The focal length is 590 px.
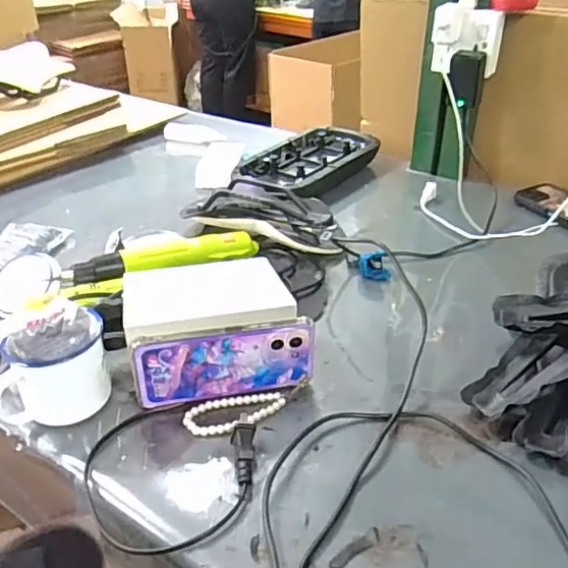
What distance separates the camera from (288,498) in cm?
48.3

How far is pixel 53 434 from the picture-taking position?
55.0 cm

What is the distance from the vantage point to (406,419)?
554 millimetres

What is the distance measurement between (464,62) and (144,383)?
63.4 centimetres

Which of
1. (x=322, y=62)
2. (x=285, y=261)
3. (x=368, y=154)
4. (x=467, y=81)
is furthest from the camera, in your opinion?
(x=322, y=62)

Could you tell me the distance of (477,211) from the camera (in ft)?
2.909

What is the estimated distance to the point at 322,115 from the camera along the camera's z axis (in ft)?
6.882

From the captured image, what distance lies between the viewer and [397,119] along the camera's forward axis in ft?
3.539

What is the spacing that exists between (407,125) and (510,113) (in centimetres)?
17.7

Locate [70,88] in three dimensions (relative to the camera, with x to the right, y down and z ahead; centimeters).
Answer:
(-44.3, -40.7, 122.9)

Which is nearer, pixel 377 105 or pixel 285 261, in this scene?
pixel 285 261

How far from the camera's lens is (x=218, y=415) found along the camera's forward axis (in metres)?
0.557

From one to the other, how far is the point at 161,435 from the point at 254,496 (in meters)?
0.114

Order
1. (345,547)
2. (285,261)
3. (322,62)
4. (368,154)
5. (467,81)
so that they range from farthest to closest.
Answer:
(322,62)
(368,154)
(467,81)
(285,261)
(345,547)

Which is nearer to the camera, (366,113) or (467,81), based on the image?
(467,81)

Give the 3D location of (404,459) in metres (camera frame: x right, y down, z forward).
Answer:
(0.105, 0.152, 0.514)

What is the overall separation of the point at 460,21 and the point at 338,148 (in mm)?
296

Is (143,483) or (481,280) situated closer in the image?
(143,483)

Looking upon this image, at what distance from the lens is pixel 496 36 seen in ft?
2.760

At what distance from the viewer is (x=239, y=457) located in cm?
50.0

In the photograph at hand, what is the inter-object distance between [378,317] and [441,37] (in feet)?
1.314

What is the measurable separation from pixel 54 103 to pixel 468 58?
2.563 feet

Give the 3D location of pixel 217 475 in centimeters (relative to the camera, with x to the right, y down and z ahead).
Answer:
(-5.6, 16.2, 50.0)
